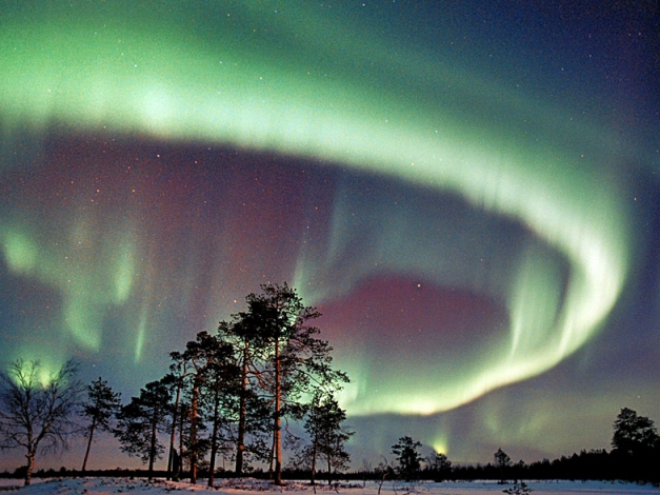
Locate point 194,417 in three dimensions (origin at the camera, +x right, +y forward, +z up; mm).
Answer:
(-9381, 30780, -11852)

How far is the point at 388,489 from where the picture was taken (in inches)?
1300

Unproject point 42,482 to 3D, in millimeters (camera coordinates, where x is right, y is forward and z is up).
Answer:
(-21442, 33197, -17674)

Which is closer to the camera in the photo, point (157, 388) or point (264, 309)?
point (264, 309)

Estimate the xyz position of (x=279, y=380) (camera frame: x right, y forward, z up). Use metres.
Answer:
(-3.16, 27.82, -8.40)

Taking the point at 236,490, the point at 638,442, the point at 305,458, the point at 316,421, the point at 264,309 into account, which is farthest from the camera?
the point at 638,442

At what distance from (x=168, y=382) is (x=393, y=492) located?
88.8 feet

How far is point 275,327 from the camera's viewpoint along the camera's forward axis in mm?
27812

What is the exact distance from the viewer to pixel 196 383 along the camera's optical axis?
103ft

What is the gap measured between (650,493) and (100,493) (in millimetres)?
41089

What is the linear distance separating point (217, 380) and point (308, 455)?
14.6 m

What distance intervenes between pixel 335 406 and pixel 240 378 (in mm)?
22963

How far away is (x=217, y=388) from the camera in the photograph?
2800 cm

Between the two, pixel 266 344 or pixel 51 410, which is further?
pixel 51 410

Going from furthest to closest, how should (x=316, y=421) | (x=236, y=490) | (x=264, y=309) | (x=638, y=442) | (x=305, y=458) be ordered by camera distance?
(x=638, y=442)
(x=316, y=421)
(x=305, y=458)
(x=264, y=309)
(x=236, y=490)

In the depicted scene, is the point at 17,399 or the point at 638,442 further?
the point at 638,442

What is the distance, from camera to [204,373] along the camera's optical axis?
31.4m

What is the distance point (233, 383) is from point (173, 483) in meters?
8.31

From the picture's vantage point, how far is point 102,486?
1075 inches

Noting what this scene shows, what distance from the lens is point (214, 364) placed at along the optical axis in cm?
2919

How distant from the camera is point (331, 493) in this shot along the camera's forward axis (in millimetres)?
23997

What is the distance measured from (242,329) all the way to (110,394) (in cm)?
3711

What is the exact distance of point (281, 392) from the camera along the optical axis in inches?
1093
